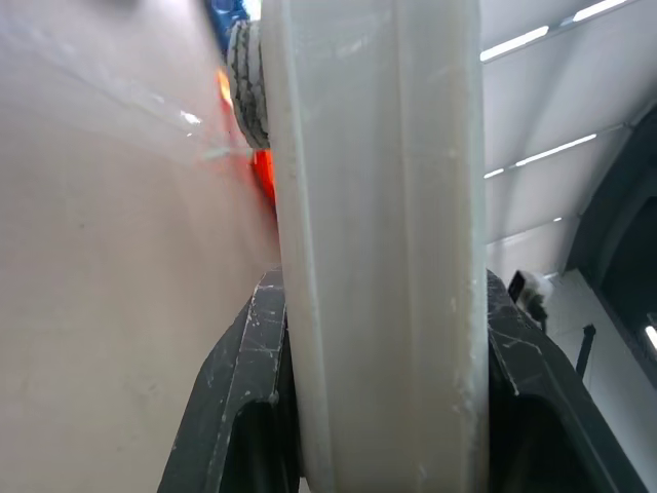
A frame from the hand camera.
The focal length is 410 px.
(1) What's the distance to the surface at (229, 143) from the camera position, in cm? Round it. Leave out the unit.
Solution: 49
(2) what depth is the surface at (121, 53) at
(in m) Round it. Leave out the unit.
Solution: 0.32
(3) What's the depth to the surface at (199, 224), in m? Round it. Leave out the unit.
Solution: 0.34
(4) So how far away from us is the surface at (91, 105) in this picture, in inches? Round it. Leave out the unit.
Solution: 10
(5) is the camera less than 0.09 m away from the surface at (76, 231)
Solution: No
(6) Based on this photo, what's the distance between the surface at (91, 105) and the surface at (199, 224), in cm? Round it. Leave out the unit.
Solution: 12
